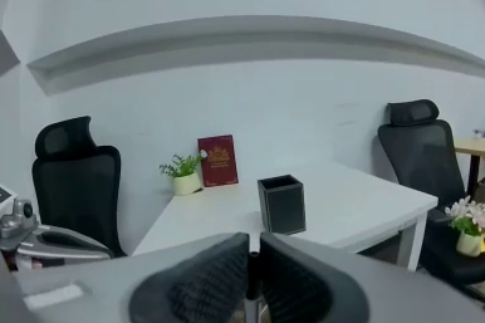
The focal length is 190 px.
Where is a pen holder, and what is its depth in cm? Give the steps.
Position in the image: (280, 204)
Edge pixels: (260, 206), (304, 203)
Size in the image = √((304 − 260)² + (206 − 203)²) = 44 px
Actual size ≈ 9.5 cm
Distance from the camera = focal length × actual size / size in the image = 190 × 9.5 / 44 = 41.0 cm
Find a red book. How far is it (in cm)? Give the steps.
Position in the image: (219, 158)
Edge pixels: (199, 163), (235, 159)
Size in the image = √((235 − 199)² + (163 − 159)²) = 36 px
Actual size ≈ 16.4 cm
Distance from the camera = focal length × actual size / size in the image = 190 × 16.4 / 36 = 86.6 cm
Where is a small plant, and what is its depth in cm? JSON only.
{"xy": [184, 170], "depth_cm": 78.7}
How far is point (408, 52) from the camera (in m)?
1.084
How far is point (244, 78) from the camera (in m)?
0.899
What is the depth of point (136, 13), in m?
0.644
